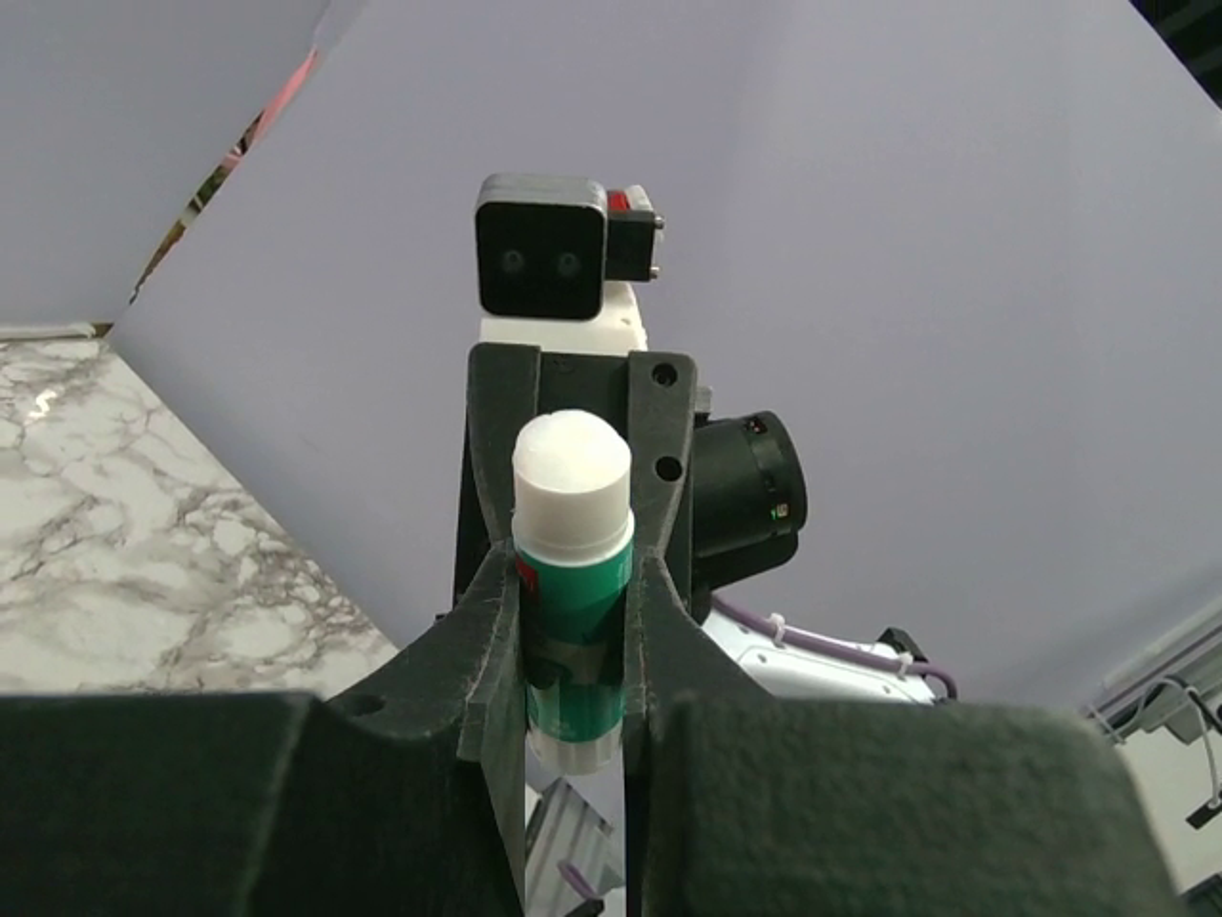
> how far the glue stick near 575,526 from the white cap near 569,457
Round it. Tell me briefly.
~1 cm
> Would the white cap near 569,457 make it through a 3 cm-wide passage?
Yes
